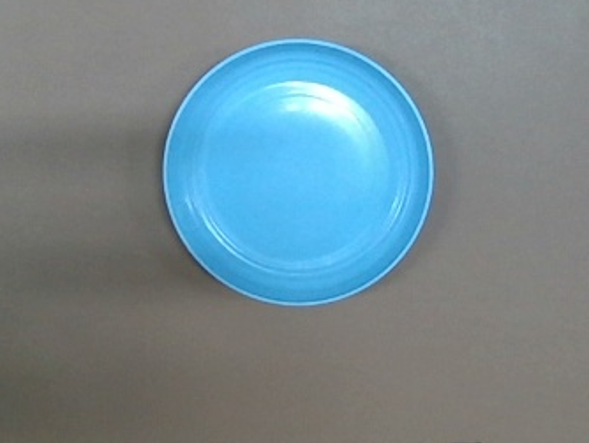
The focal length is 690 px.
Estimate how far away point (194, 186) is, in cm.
51.7
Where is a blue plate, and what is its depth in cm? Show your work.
Location: (298, 173)
Edge pixels: (203, 77), (394, 268)
Size in pixels = √((394 - 203)² + (268 - 77)²) = 270 px
Real size ≈ 19.8 cm
Distance = focal length · real size / size in pixels = 690 · 19.8 / 270 = 50.6 cm
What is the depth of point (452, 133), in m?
0.514
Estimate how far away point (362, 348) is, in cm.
54.8
